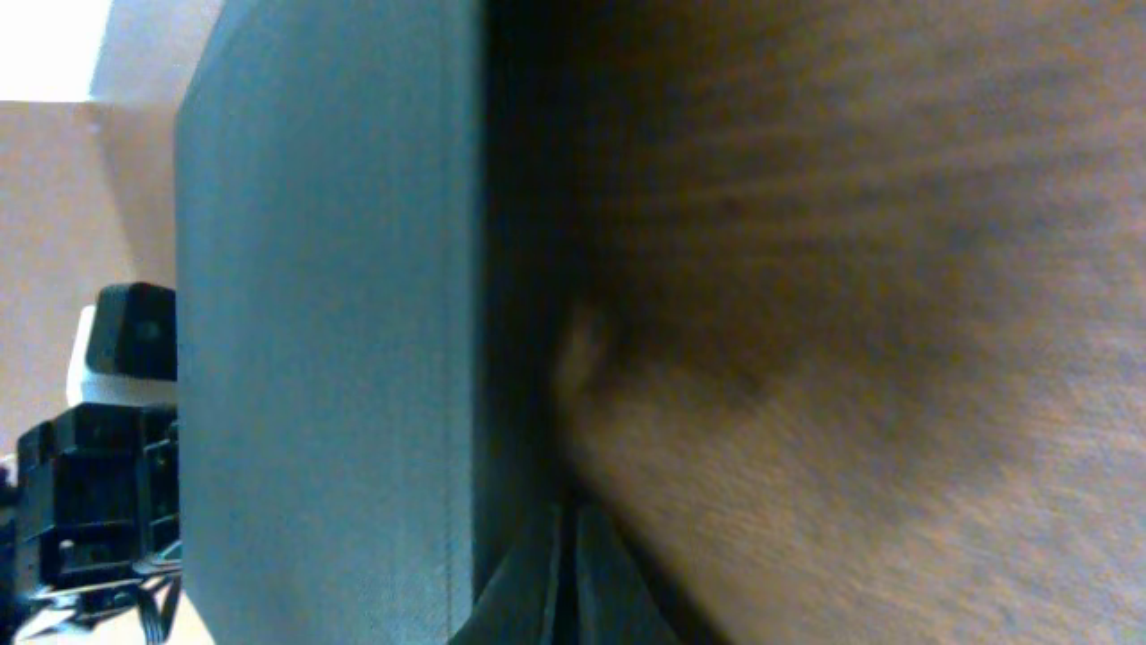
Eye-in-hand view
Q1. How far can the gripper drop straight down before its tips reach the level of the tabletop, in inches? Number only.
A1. 1.9

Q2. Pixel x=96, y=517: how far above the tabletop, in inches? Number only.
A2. 4.1

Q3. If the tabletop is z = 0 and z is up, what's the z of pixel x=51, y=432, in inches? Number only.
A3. 4.3

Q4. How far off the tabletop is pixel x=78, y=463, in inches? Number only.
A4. 4.1

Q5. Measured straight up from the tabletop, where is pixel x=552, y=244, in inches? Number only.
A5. 0.0

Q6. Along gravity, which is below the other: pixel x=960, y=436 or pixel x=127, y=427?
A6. pixel x=960, y=436

